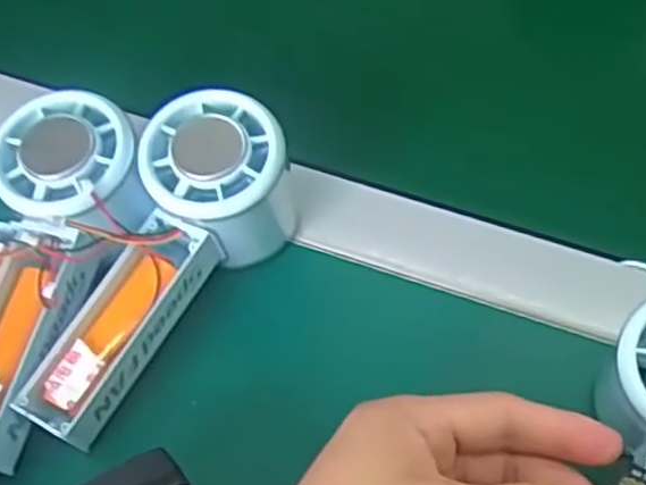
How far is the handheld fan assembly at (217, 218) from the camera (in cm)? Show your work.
Endpoints: (252, 100), (85, 452)
Real size ≈ 16.3 cm
Apparent size = √((252 - 85)² + (452 - 100)²) = 390 px
Focal length ≈ 840 px
Depth = focal length × real size / apparent size = 840 × 16.3 / 390 = 35.1 cm
